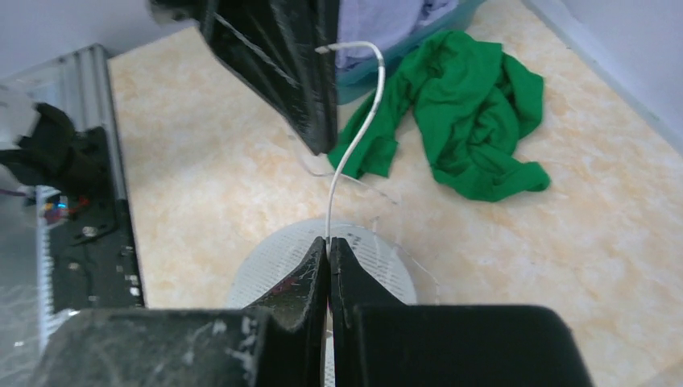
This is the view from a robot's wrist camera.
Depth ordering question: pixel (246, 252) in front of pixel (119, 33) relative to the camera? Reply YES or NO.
YES
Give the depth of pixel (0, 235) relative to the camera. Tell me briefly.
0.508 metres from the camera.
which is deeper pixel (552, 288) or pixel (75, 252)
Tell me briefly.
Pixel (75, 252) lies farther out.
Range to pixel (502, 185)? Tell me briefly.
Estimated at 0.415 metres.
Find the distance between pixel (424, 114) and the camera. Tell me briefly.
Somewhere near 0.466 metres.
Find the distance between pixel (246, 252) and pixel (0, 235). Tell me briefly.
Somewhere around 0.381 metres.
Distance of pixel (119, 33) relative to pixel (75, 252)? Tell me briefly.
Looks like 0.441 metres.
